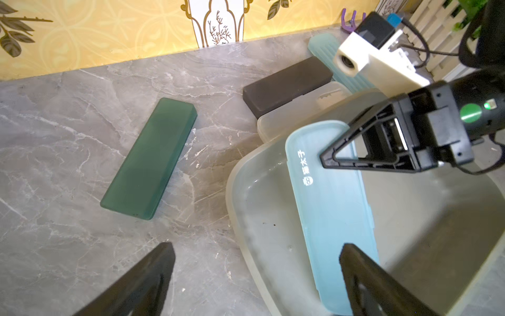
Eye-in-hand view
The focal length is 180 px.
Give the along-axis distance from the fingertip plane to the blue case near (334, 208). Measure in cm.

Approx. 9.1 centimeters.

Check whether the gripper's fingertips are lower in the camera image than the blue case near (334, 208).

Yes.

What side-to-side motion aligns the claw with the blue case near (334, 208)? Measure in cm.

Something like 9.2 centimeters to the right.

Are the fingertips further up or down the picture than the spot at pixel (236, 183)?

The fingertips are further down in the picture.

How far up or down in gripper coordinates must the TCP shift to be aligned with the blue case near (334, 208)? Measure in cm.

Move 5.6 centimeters down.

